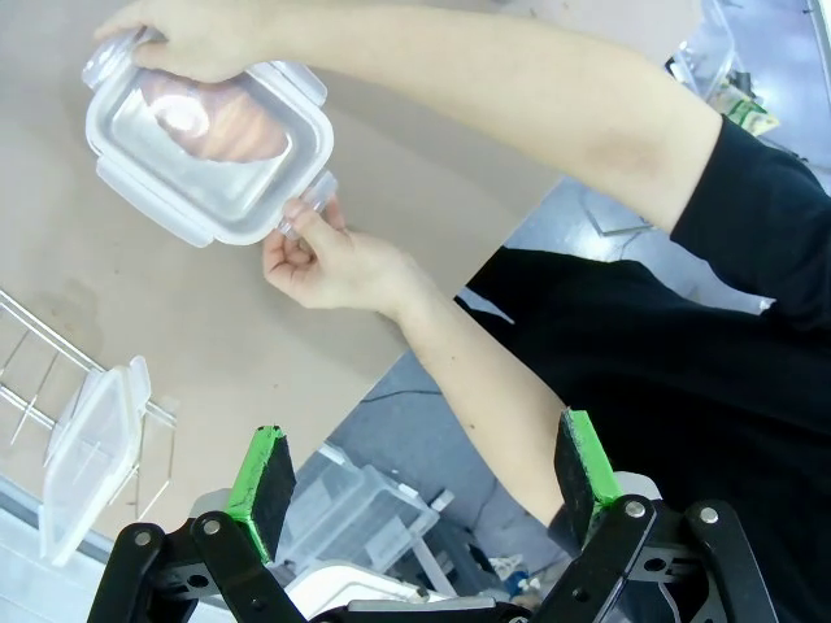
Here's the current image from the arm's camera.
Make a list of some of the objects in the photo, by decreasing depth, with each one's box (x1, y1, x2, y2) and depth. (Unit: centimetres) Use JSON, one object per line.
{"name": "clear plastic storage bin", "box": [275, 456, 439, 574], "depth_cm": 174.7}
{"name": "clear plastic storage bin", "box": [673, 0, 736, 100], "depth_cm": 172.8}
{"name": "white plastic container", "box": [286, 563, 445, 620], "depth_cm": 64.7}
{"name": "metal wire rack", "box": [0, 289, 177, 520], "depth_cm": 35.2}
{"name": "clear plastic lid", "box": [39, 357, 151, 566], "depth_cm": 32.6}

